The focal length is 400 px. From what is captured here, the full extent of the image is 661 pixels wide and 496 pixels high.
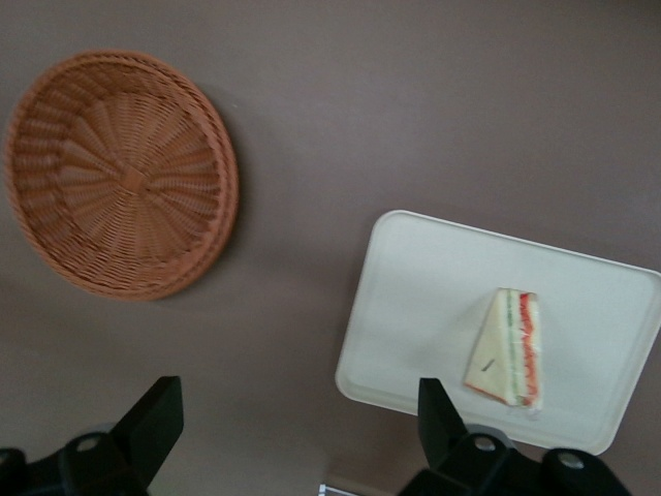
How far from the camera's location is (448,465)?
94 millimetres

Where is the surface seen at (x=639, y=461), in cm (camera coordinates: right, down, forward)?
(41.2, 28.0, 53.8)

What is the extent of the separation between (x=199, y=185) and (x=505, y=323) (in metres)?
0.416

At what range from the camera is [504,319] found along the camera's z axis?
491mm

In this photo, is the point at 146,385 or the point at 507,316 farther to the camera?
the point at 146,385

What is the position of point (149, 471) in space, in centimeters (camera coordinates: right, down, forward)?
(-5.5, 6.6, 11.9)

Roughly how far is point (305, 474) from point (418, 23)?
2.037 ft

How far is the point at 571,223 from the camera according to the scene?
1.620ft

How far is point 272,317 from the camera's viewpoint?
0.544 m

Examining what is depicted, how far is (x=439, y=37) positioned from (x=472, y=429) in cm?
50.6

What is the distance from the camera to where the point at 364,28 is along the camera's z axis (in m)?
0.474

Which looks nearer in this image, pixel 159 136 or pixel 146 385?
pixel 159 136

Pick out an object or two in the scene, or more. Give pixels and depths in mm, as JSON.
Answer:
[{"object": "tray", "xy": [434, 300], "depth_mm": 523}, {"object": "sandwich", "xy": [506, 346], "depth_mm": 469}, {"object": "basket", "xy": [121, 189], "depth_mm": 514}]

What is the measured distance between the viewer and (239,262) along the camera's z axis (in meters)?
0.534

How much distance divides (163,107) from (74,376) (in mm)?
407

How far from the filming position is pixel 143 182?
0.509 metres

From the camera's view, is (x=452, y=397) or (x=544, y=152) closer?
(x=544, y=152)

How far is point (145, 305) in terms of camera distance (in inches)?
21.83
